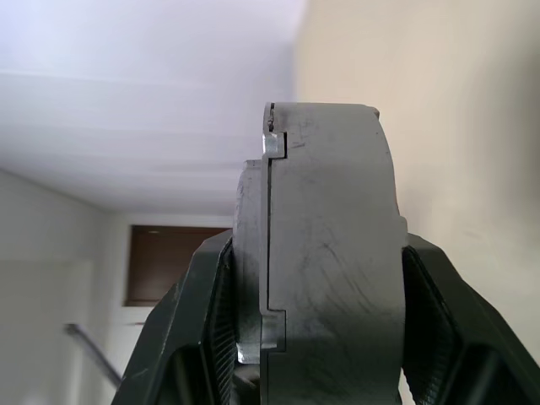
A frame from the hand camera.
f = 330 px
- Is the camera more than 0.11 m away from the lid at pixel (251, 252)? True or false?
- False.
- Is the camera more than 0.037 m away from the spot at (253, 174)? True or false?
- True.
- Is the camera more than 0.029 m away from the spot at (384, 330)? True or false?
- True.
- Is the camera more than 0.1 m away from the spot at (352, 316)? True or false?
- False.
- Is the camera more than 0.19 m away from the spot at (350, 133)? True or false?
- False.
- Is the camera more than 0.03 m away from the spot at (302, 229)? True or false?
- True.
